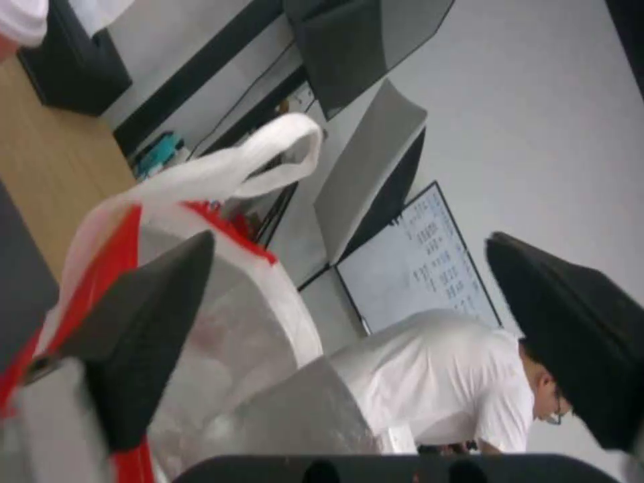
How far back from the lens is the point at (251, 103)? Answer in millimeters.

1277 mm.

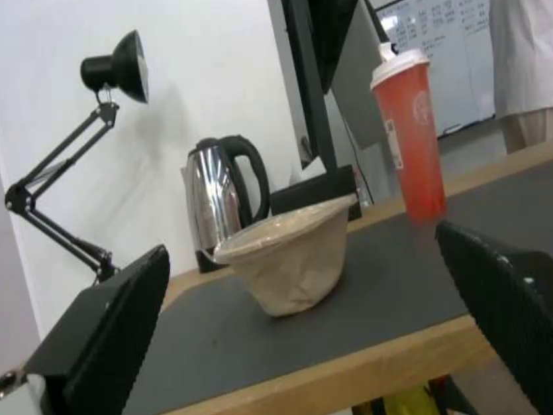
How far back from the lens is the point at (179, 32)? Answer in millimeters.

881 mm.

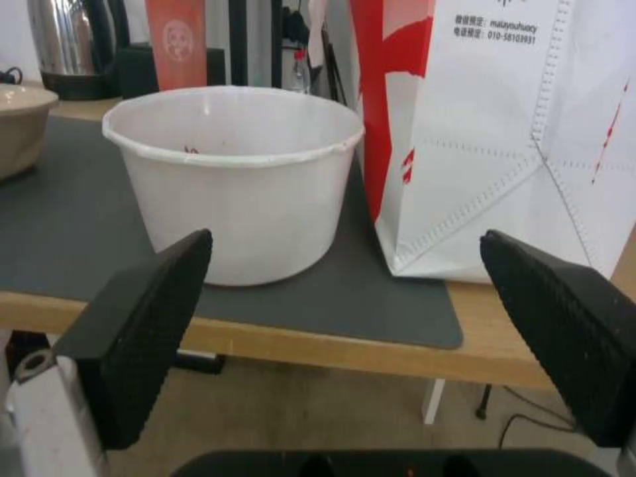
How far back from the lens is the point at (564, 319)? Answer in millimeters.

81 mm.

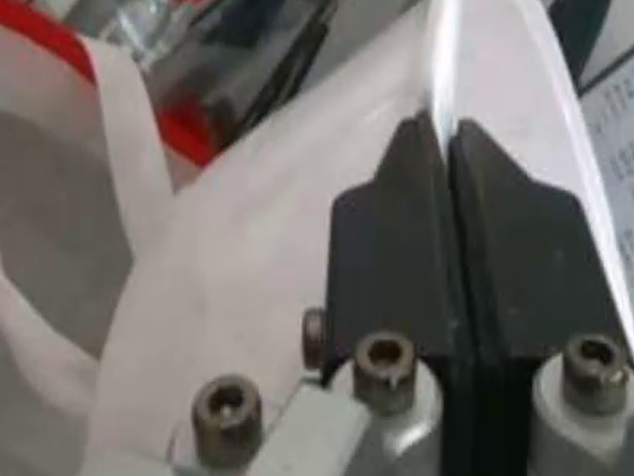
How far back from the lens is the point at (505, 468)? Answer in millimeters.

98 mm.

